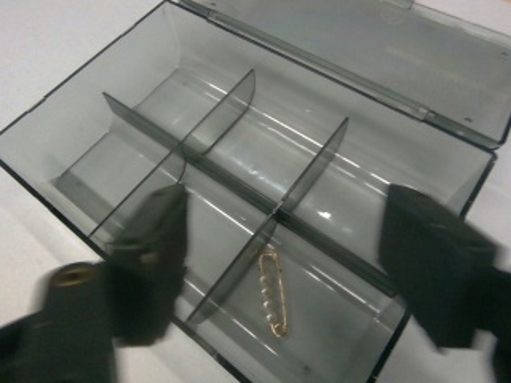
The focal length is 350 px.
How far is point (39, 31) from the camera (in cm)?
25.6
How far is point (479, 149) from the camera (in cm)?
13.8
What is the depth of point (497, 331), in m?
0.063
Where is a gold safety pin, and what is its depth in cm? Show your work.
Position in the image: (270, 289)
Opposite edges: (267, 244), (277, 335)
Apparent span = sqrt((277 - 267)^2 + (335 - 244)^2) = 92 px
True span: about 4.1 cm
Distance = focal length * true span / apparent span = 350 * 4.1 / 92 = 15.6 cm
